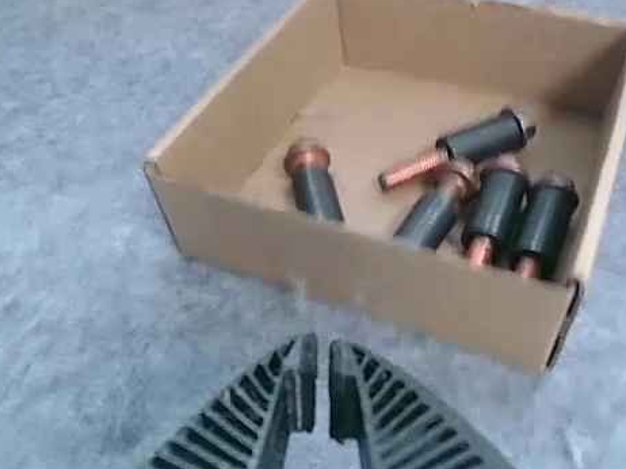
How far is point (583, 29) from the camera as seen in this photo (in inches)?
10.27

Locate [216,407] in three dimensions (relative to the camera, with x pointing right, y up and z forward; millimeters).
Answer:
(-16, -29, 104)

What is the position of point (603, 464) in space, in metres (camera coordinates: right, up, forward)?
(0.088, -0.070, 0.180)

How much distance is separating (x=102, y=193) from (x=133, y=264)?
0.162ft

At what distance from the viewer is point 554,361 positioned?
0.197 m

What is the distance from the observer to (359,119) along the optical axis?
29.8 centimetres

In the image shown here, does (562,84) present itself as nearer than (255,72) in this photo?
No

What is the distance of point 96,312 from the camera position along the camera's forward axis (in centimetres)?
23.9

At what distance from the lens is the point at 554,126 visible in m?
0.281

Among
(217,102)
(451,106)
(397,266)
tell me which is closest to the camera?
(397,266)

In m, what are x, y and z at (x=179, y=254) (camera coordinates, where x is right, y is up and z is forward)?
(-0.054, -0.008, 0.255)

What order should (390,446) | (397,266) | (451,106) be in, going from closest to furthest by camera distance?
(390,446) → (397,266) → (451,106)

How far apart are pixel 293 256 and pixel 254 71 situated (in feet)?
0.294

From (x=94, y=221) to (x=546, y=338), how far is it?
0.191 meters

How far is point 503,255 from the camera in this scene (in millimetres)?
227

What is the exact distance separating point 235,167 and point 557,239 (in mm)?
134

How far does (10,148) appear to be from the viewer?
31.2 centimetres

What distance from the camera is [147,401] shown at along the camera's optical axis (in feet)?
0.695

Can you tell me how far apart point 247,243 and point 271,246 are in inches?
0.44

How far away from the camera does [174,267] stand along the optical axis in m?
0.250

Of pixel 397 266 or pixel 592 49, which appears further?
pixel 592 49

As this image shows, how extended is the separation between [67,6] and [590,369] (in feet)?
1.241

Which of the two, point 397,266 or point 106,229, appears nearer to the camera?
point 397,266
